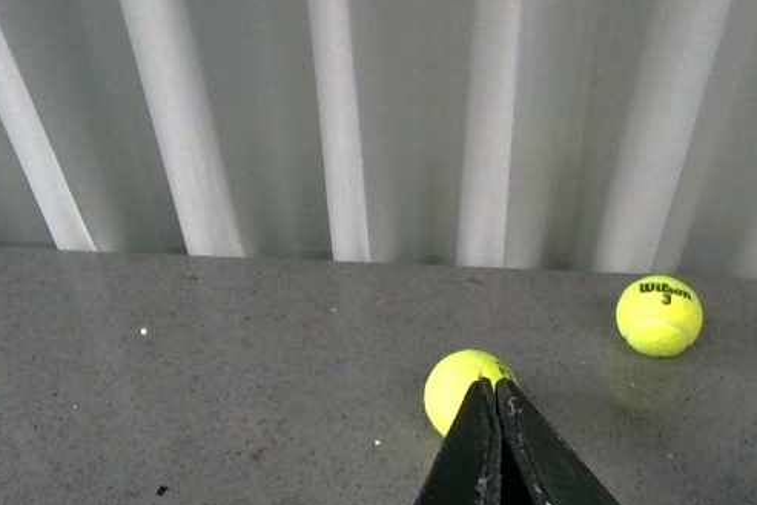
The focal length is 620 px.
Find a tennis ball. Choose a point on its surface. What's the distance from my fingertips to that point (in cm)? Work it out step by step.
Where the fingertips would meet: pixel (478, 403), depth ~ 10.2 cm
Tennis ball: pixel (659, 310), depth ~ 49.4 cm
Forward = object depth - fingertip depth = 49.4 - 10.2 = 39.2 cm
Right of the fingertips ~ 18.1 cm
Down from the fingertips ~ 0.8 cm
Straight-line distance = sqrt(forward**2 + right**2 + down**2) = sqrt(39.2**2 + 18.1**2 + 0.8**2) = 43.2 cm
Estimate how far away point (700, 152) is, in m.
0.552
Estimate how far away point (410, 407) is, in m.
0.469
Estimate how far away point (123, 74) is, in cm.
55.1
